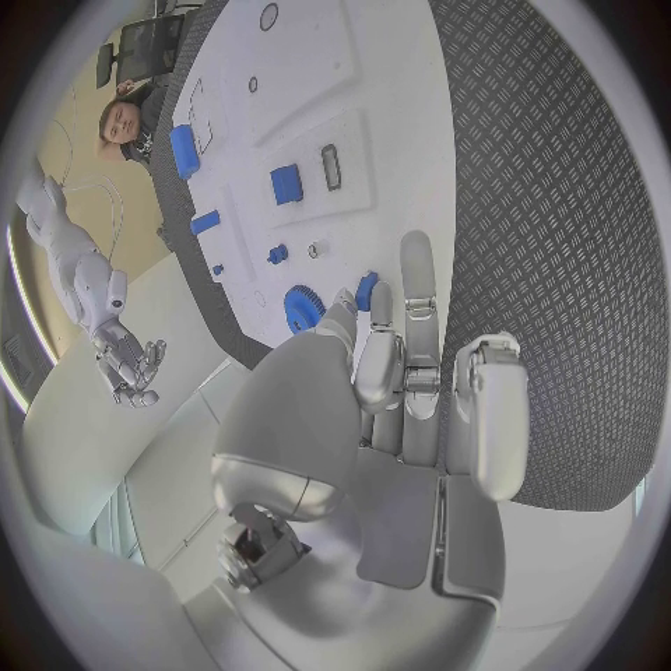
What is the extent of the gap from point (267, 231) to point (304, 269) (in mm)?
54

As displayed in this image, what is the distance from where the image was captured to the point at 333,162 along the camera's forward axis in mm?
103

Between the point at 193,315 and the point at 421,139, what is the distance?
1.693 meters

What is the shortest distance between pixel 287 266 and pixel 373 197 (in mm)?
116

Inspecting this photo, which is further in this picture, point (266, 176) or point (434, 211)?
point (266, 176)

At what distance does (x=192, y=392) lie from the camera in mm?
1351

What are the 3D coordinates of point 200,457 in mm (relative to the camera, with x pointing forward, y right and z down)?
(1002, -955, 659)

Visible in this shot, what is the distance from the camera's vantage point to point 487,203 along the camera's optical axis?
78 millimetres

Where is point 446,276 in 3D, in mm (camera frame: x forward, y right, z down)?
(108, 70, -32)

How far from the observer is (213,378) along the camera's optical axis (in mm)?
1579

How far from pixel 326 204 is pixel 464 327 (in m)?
0.126

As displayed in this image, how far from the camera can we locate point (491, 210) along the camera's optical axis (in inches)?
3.07

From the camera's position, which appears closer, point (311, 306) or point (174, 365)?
point (311, 306)

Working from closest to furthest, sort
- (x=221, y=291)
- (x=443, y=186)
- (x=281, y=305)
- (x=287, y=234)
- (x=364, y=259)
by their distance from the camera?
(x=443, y=186) → (x=364, y=259) → (x=287, y=234) → (x=281, y=305) → (x=221, y=291)

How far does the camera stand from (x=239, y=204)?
18.1 centimetres

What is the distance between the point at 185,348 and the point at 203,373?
0.270m

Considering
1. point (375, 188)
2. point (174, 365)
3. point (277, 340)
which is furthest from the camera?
point (174, 365)

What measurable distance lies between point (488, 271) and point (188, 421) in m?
1.865

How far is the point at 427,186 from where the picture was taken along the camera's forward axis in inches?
3.46

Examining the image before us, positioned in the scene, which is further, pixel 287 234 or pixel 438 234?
pixel 287 234

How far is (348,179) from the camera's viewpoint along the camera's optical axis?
10.7cm

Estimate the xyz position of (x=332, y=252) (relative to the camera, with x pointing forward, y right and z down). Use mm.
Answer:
(151, -6, -58)

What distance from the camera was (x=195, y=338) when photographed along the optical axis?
4.266 feet
